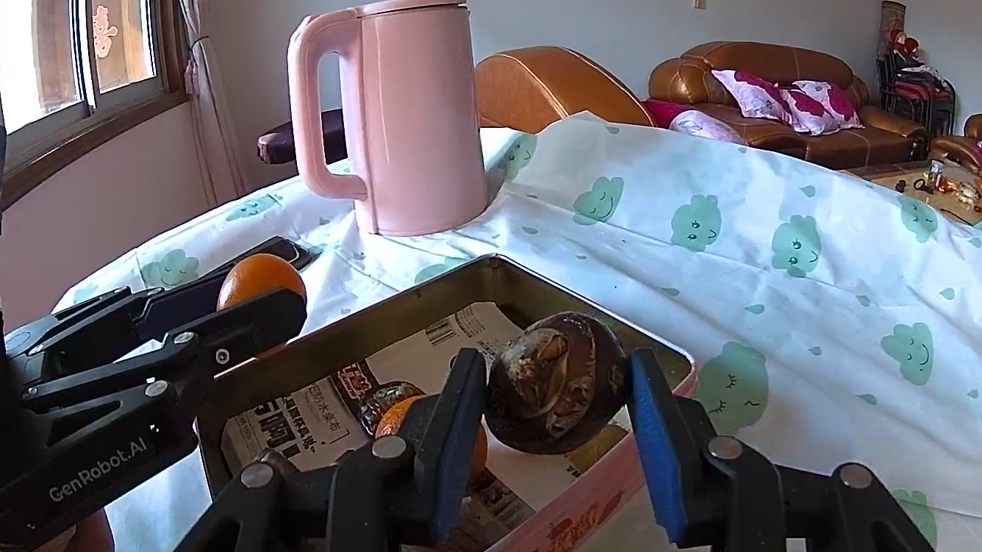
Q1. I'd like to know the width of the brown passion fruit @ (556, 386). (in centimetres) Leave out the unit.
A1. 4.1

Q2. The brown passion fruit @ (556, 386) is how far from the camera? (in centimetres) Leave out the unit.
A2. 10.5

